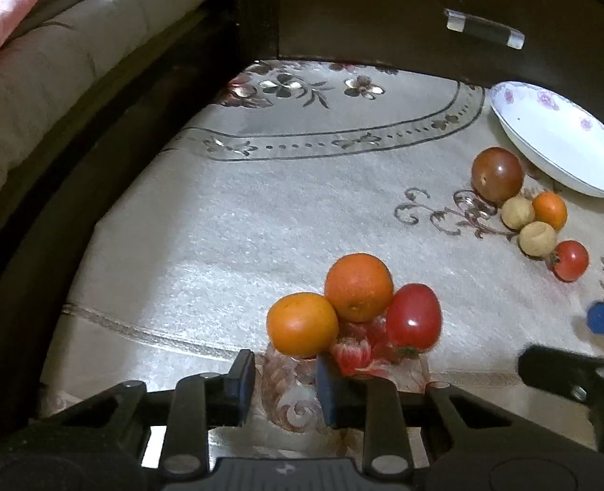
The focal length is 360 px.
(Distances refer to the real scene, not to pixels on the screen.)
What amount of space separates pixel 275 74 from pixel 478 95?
0.753 ft

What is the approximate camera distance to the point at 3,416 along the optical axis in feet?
0.342

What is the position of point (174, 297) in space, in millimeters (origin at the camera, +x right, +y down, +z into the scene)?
(-70, 27, 183)

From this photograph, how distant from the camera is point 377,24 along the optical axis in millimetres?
326

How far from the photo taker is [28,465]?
0.043 m

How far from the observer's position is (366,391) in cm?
9.8

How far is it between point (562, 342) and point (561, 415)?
4.8 centimetres

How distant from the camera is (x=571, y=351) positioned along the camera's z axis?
0.551 ft

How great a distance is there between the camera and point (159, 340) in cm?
16.6

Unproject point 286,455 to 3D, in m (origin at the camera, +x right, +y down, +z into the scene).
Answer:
(-0.006, 0.093, 0.138)

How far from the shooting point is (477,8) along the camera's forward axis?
0.283m

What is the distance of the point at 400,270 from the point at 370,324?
0.137 feet

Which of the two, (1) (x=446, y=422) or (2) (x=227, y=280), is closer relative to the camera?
(1) (x=446, y=422)

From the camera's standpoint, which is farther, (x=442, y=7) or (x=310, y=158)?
(x=442, y=7)

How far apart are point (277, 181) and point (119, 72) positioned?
14.3cm

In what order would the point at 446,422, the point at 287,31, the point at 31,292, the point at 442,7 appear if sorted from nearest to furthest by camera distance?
the point at 446,422 → the point at 31,292 → the point at 442,7 → the point at 287,31

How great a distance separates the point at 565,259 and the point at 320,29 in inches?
12.88

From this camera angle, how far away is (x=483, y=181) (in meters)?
0.235

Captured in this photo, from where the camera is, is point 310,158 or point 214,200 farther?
point 310,158

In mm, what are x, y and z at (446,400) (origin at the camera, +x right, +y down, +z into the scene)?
(39, 40, 82)

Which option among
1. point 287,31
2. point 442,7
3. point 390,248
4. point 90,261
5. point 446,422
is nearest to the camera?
point 446,422

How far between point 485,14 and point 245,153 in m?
0.306

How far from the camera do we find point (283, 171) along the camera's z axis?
0.255 meters
